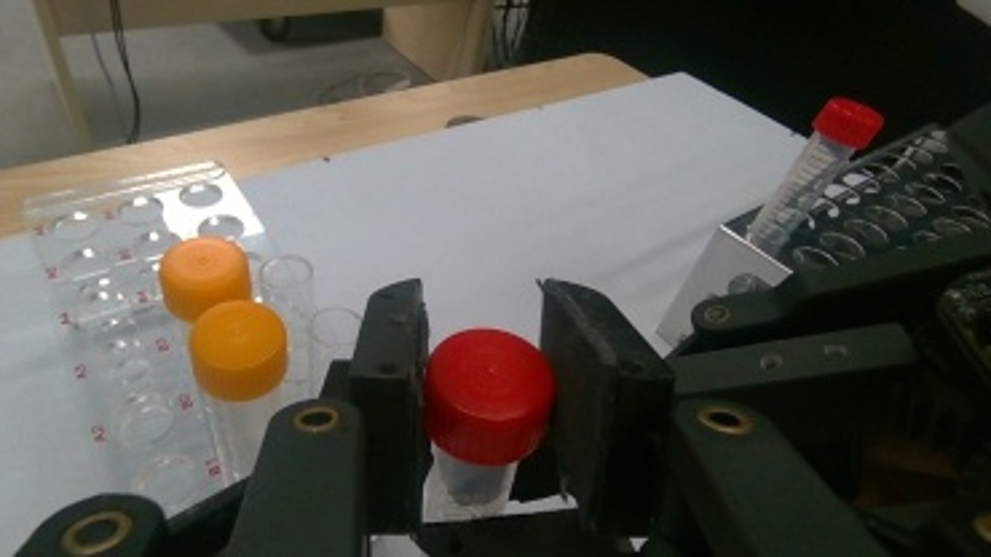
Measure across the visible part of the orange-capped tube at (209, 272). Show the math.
Physical span ~ 2.0 cm
Edges: (165, 291), (244, 258)
Span in pixels = sqrt((244 - 165)**2 + (291 - 258)**2) = 86 px
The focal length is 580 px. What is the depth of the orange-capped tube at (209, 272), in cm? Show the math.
Depth = focal length * physical span / span in pixels = 580 * 2.0 / 86 = 13.5 cm
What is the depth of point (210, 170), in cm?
25.0
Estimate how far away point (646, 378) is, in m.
0.075
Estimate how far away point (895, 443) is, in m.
0.105
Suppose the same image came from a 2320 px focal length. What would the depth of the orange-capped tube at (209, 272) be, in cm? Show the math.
Depth = focal length * physical span / span in pixels = 2320 * 2.0 / 86 = 54.0 cm
